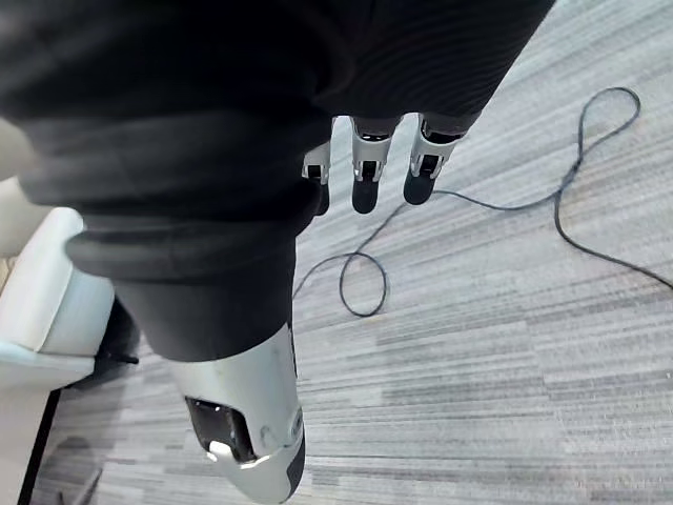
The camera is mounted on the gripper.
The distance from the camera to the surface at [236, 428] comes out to 62 mm.
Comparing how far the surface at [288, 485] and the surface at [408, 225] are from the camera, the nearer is the surface at [288, 485].
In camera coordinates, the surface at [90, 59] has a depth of 40 mm.
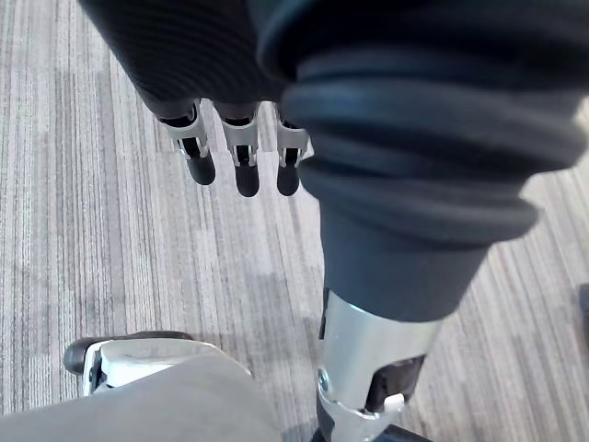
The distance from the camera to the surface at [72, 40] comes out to 529 mm.
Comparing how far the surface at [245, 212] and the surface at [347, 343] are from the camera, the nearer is the surface at [347, 343].
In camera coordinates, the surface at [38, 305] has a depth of 430 mm.
